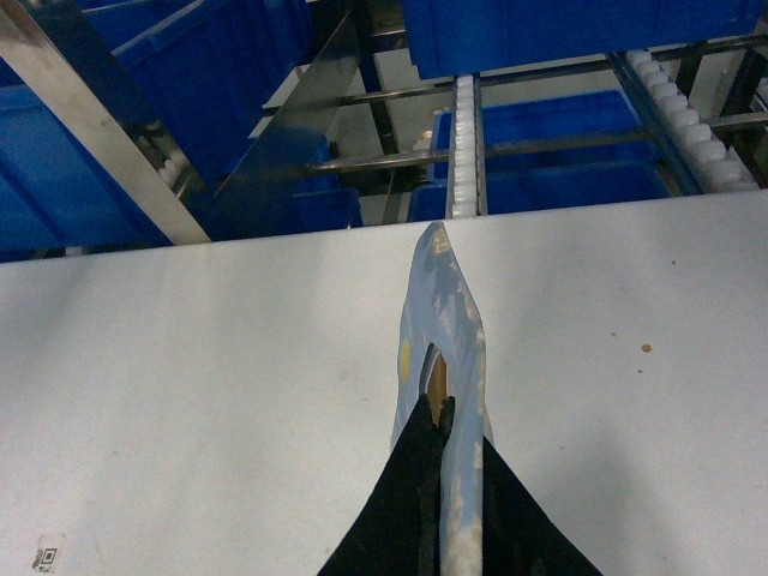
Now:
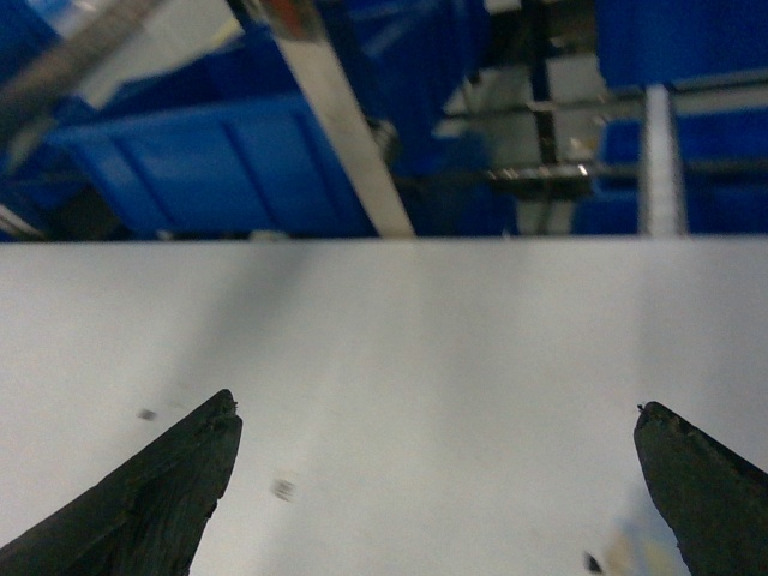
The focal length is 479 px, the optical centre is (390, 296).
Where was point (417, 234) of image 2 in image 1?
[210, 238]
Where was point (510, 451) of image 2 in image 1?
[302, 464]
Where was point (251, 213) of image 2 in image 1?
[25, 228]
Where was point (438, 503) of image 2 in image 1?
[226, 536]
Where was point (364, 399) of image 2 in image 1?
[148, 430]
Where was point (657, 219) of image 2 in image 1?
[458, 202]
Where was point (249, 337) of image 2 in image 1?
[14, 377]
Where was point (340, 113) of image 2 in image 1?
[76, 103]
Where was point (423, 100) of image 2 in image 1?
[233, 94]
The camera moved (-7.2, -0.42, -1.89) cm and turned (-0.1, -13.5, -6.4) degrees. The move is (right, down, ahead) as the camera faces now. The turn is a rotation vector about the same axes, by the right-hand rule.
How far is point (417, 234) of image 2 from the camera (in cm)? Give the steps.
In image 1: (210, 238)
Lens distortion: small
Without the rotation = (210, 238) rotated by (0.1, 13.5, 6.4) degrees = (337, 228)
Disparity in x = 337 - 417 = -80 px
Pixels from centre = 337 - 390 = -53 px
Depth = (focal length · move right - pixels from centre · move ahead) / disparity = (479 · (-7.2) - (-53) · (-1.89)) / (-80) = (-3448.8 - 100.17) / (-80) = -3548.97 / (-80) = 44.4 cm
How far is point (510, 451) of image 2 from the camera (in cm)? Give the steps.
In image 1: (302, 464)
Lens distortion: small
Without the rotation = (302, 464) rotated by (0.1, 13.5, 6.4) degrees = (398, 455)
Disparity in x = 398 - 510 = -112 px
Pixels from centre = 398 - 390 = 8 px
Depth = (focal length · move right - pixels from centre · move ahead) / disparity = (479 · (-7.2) - 8 · (-1.89)) / (-112) = (-3448.8 - (-15.12)) / (-112) = -3433.68 / (-112) = 30.7 cm
